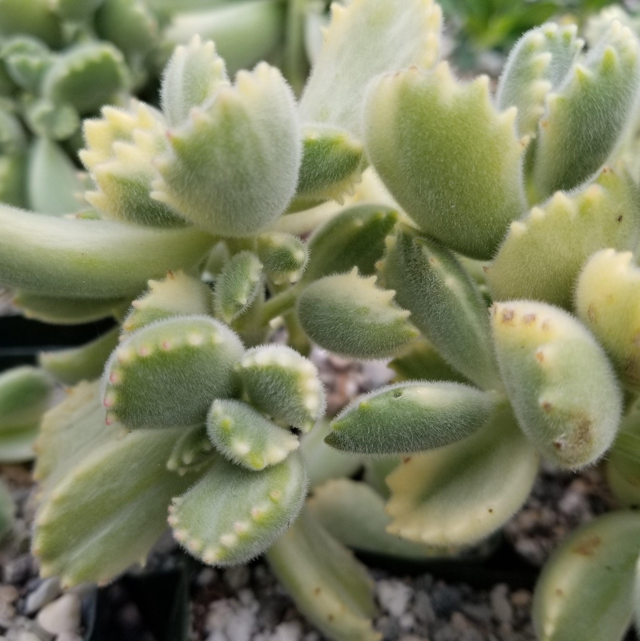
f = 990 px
1. width check, the thick fleshy leaf located at (x=448, y=157) vs 35mm: is it wider
no
2. From the camera, how far is the white pebble located at (x=61, y=615)?
212mm
3. Distance from the white pebble located at (x=61, y=615) to the thick fleshy leaf located at (x=448, y=157)?
128mm
